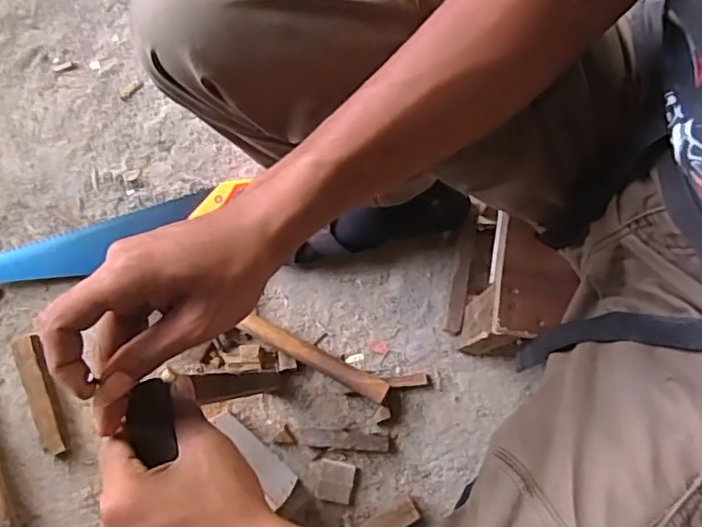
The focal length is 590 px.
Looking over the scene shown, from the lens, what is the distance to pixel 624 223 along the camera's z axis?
0.427 metres

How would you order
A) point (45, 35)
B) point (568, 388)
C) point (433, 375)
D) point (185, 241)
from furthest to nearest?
point (45, 35), point (433, 375), point (568, 388), point (185, 241)

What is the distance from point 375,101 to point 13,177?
0.675 meters

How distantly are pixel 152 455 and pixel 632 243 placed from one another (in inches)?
13.87

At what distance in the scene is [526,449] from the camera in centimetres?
40.8

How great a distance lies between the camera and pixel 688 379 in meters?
0.392

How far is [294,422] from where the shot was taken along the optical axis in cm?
74.8

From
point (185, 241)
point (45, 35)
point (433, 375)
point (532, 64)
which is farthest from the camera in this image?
point (45, 35)

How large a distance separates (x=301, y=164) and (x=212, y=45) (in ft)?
0.304

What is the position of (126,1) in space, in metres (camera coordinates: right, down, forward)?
(-0.337, -0.393, 0.868)

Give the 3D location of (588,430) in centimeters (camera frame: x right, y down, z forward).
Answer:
(15.6, 10.9, 39.0)

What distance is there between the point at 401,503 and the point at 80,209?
1.869 ft

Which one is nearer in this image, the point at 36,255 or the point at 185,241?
the point at 185,241

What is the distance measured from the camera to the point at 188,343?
1.020 feet

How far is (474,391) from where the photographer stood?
74.8 centimetres

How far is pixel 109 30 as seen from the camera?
85.5 cm

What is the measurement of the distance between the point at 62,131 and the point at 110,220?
0.519 feet

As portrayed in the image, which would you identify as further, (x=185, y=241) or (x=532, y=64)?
(x=532, y=64)

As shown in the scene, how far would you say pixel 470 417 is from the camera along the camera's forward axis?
74.2 centimetres

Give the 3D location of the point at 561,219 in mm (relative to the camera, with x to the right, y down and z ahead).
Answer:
(174, -37, 487)

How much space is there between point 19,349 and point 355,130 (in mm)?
612

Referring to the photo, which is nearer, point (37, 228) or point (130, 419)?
point (130, 419)

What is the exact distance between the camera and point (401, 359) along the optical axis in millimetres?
760
